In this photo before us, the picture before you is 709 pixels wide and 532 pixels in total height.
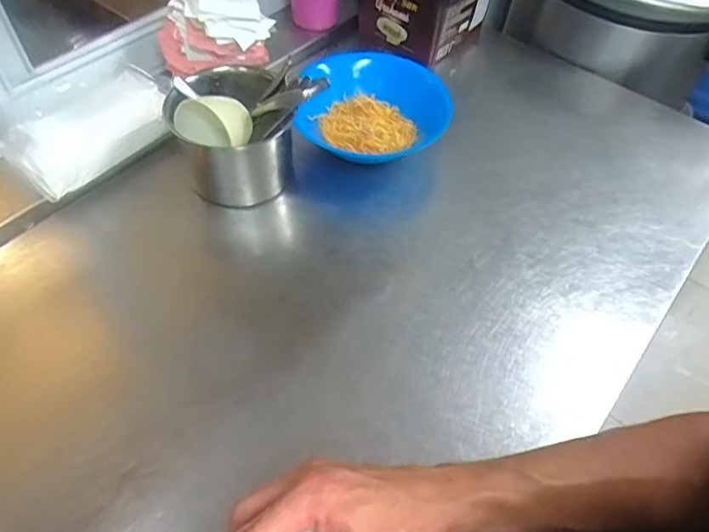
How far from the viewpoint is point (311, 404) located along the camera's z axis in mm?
545

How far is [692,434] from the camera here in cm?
36.3

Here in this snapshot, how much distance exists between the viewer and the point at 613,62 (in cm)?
96.2

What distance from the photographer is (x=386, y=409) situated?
1.806ft

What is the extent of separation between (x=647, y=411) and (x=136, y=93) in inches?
67.36

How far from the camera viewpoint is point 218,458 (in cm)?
51.9

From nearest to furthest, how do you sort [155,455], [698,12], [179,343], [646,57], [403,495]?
[403,495] → [155,455] → [179,343] → [698,12] → [646,57]

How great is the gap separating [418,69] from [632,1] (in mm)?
387

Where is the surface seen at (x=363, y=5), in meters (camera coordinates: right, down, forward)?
(0.016, -0.457, 0.953)

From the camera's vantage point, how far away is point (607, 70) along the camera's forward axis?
982 millimetres

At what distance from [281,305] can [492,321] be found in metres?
0.242

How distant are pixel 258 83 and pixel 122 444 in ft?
1.515

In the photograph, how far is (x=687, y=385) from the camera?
67.34 inches

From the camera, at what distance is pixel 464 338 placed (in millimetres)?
606

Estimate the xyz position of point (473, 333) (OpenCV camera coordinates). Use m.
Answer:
(0.133, 0.076, 0.612)

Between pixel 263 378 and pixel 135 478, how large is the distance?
148 mm

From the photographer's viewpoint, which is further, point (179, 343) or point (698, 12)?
point (698, 12)

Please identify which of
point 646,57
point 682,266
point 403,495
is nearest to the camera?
point 403,495

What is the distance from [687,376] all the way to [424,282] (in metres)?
1.459

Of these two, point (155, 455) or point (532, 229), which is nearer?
point (155, 455)

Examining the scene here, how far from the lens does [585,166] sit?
2.640 ft

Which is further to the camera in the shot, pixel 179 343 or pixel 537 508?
pixel 179 343

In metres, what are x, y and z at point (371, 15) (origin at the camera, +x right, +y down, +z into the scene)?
(0.029, -0.441, 0.958)
